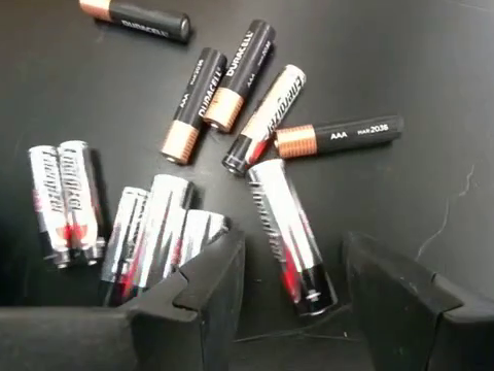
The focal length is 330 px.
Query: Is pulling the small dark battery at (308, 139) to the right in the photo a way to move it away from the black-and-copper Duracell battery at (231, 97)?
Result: Yes
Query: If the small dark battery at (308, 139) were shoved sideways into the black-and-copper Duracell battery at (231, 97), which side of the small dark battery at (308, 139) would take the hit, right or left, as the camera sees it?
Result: Left
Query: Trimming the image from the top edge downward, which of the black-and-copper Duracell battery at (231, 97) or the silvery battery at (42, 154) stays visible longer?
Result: The silvery battery
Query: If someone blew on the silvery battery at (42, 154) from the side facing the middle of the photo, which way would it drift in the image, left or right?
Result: Left
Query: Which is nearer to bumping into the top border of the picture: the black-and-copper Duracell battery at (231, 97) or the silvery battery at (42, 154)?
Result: The black-and-copper Duracell battery
